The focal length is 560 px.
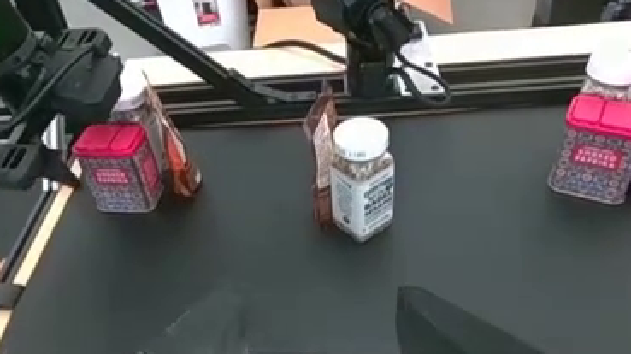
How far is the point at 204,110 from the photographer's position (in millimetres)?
678

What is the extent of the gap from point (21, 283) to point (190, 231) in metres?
0.167

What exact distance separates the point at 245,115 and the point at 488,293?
35.5 cm

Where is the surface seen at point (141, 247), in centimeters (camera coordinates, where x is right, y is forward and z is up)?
(-17.1, 52.8, -6.9)

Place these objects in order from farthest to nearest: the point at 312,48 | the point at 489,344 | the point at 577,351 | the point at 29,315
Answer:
the point at 312,48
the point at 29,315
the point at 577,351
the point at 489,344

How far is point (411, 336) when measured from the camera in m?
0.097

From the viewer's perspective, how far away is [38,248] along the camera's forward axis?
21.09 inches

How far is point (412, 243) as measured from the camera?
1.677 ft

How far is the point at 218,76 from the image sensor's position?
647 mm

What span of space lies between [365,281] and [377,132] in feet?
0.421

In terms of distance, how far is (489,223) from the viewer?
0.524 meters

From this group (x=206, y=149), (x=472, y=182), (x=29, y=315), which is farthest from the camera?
(x=206, y=149)

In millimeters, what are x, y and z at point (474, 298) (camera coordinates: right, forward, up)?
(130, 461, -100)

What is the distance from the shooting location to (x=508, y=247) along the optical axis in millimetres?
501

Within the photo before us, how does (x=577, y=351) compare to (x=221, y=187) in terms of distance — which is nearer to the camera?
(x=577, y=351)

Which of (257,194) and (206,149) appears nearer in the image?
(257,194)

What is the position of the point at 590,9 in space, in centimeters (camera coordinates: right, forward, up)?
(102.2, 217.5, 62.2)

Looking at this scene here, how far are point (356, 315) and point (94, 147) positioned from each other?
29.3 cm

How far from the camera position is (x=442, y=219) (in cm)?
53.2

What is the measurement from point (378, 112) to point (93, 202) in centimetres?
34.4

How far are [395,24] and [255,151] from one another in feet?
0.671

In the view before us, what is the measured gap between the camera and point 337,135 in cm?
46.4

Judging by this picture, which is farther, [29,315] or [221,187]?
[221,187]
